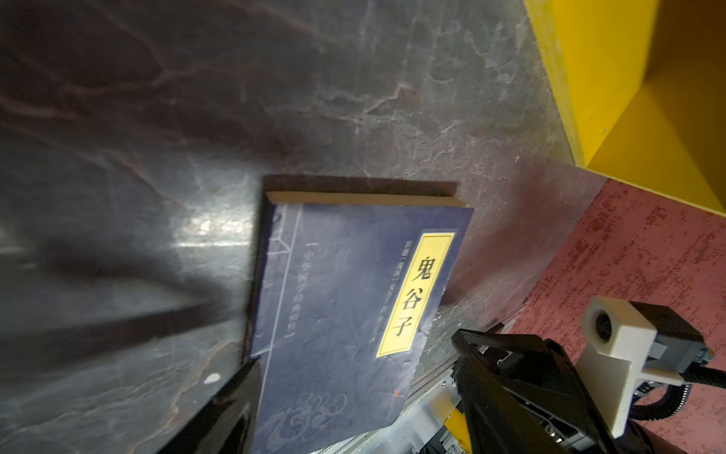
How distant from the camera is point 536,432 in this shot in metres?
0.061

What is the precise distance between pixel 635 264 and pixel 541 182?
558 millimetres

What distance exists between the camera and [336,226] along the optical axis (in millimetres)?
105

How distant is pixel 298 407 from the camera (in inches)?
5.97

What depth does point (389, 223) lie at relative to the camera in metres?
0.123

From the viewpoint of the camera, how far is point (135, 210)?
0.221 ft

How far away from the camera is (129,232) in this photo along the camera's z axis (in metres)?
0.069

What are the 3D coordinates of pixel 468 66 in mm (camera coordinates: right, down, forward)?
(51, -70, 120)

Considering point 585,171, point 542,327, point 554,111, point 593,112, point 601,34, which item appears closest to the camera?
point 601,34

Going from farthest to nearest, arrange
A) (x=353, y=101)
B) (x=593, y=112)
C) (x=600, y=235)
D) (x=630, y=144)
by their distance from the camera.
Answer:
(x=600, y=235) > (x=630, y=144) > (x=593, y=112) > (x=353, y=101)

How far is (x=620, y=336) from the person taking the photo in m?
0.167

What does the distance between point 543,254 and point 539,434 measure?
0.572 m

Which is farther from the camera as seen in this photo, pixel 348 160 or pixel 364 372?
pixel 364 372

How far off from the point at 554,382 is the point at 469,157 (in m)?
0.192

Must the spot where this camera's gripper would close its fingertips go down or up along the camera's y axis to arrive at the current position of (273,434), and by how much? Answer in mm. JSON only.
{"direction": "down", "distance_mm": 65}

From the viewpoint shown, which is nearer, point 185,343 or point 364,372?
point 185,343

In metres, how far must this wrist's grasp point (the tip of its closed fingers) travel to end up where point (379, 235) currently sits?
0.056

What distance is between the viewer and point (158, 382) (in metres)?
0.097

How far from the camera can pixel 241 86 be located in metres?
0.069

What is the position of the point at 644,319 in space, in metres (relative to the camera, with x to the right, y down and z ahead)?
(0.188, 0.058, 0.168)

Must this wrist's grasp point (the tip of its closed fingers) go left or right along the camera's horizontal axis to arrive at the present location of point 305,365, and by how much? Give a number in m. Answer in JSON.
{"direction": "left", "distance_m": 0.028}

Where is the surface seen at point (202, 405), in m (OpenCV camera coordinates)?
(-0.072, 0.077, 0.117)

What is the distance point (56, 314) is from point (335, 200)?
8.5 centimetres

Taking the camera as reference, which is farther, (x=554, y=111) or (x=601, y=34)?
(x=554, y=111)

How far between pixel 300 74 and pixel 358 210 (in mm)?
51

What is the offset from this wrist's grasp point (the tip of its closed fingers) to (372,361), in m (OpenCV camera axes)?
(0.009, 0.034, 0.077)

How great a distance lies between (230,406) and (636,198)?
0.867m
